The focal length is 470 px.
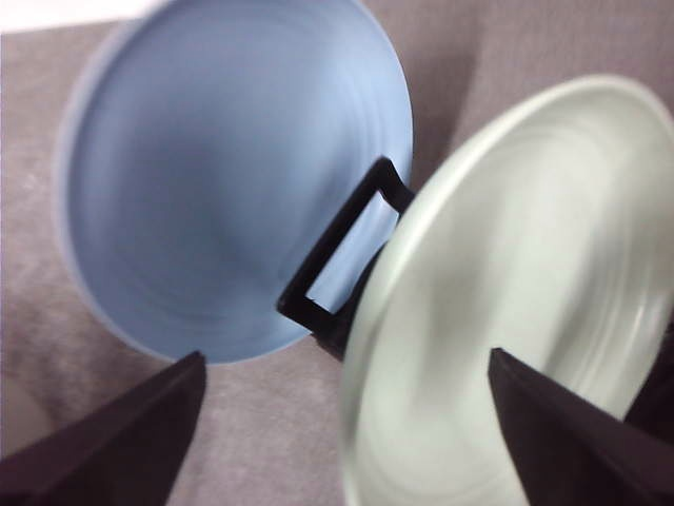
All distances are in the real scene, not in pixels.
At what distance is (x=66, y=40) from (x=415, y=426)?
58.4 centimetres

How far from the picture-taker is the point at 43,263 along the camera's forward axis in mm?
427

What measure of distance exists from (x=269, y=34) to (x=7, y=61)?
0.51 m

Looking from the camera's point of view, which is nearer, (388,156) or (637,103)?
(637,103)

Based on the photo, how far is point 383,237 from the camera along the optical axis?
306mm

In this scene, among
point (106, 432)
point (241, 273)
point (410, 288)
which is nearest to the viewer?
point (106, 432)

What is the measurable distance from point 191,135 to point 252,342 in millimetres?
119

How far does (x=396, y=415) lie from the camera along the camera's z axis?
16.0 cm

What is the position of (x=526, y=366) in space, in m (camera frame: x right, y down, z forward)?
(0.044, 0.028, 0.116)

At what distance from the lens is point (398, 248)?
4.83 inches

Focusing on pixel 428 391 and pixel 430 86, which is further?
pixel 430 86

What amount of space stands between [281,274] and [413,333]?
0.15 m

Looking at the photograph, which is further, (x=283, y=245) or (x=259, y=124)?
(x=283, y=245)

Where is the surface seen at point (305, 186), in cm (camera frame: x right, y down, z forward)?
(-2.4, -3.9, 28.1)

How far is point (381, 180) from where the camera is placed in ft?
0.89

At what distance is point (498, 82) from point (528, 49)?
34mm

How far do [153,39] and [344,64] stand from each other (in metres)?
0.10

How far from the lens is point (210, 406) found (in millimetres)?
329

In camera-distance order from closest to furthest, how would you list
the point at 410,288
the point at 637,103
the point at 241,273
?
the point at 410,288 → the point at 637,103 → the point at 241,273

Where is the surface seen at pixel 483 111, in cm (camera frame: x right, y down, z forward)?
(9.9, -10.0, 34.2)

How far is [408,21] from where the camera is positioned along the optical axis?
393mm

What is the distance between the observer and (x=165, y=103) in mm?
213

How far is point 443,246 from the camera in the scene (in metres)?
0.16
